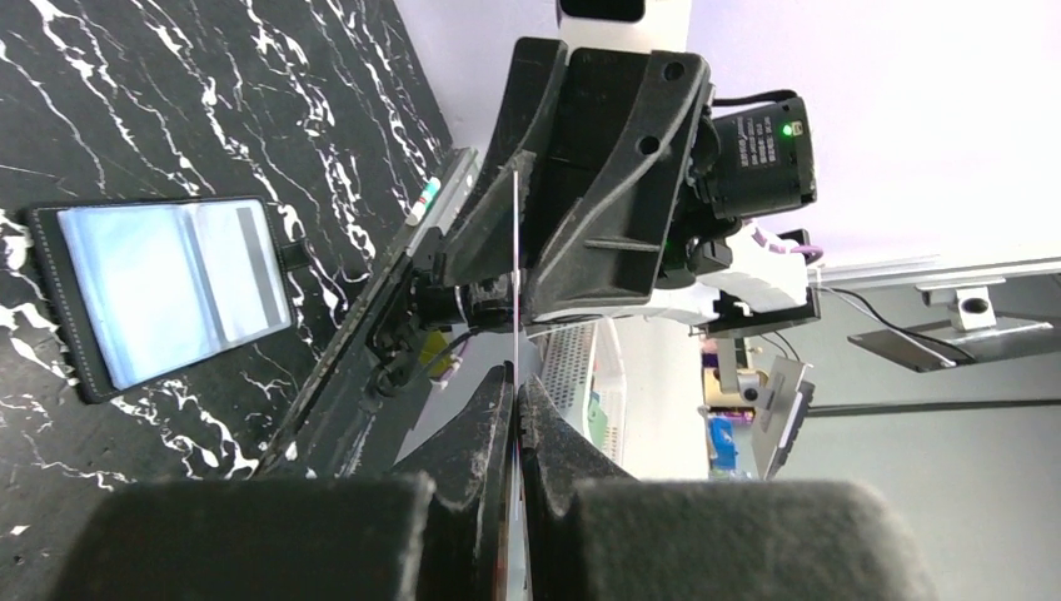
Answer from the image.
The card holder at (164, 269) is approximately 0.10 m in width.
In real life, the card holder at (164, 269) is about 0.15 m long.
